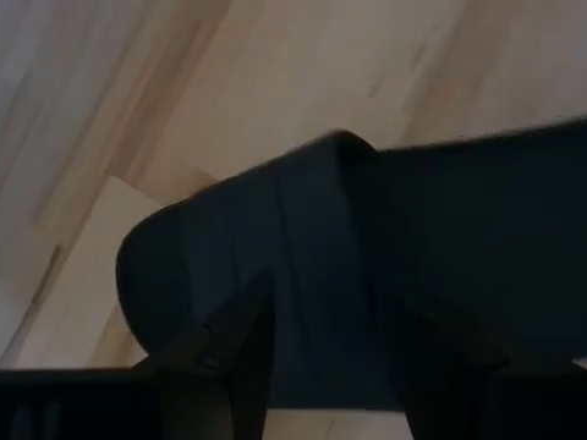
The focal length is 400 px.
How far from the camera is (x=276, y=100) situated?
0.642ft

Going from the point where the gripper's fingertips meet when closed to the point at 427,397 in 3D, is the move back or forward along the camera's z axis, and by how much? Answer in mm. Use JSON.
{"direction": "back", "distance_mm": 35}

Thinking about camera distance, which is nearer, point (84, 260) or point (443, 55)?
point (443, 55)

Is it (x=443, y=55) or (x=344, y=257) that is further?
(x=443, y=55)

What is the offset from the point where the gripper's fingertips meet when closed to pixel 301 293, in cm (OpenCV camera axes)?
(-0.7, 0.3, 1.5)

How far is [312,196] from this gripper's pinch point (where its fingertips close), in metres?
0.031

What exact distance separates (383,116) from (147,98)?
12.9 cm

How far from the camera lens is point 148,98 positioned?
0.218 metres

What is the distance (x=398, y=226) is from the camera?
0.434 ft

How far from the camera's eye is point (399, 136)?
0.177 metres

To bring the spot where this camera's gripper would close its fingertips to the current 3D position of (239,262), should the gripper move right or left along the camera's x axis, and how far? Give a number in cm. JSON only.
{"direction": "left", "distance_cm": 2.8}

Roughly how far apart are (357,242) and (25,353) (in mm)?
217

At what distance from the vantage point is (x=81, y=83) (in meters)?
0.234

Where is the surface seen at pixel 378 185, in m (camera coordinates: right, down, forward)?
(0.028, -0.011, 0.131)

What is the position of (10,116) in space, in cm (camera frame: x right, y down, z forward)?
(-18.0, -6.6, 24.8)

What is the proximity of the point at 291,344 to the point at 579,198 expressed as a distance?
111mm

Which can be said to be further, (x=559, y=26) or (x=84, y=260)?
(x=84, y=260)

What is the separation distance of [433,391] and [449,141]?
4.90 inches

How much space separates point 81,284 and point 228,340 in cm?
18.6

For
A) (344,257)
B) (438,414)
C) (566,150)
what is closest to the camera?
(438,414)

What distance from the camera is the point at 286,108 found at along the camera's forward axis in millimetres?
194

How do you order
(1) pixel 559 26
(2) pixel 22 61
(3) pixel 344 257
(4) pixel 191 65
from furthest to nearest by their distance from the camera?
(2) pixel 22 61
(4) pixel 191 65
(1) pixel 559 26
(3) pixel 344 257

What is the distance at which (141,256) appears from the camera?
0.533 ft

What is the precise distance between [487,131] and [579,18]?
5.7cm

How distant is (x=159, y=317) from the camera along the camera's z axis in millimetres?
158

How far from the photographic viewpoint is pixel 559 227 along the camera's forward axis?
13.8cm

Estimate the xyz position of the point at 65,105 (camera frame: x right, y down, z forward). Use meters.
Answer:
(-0.137, -0.069, 0.236)
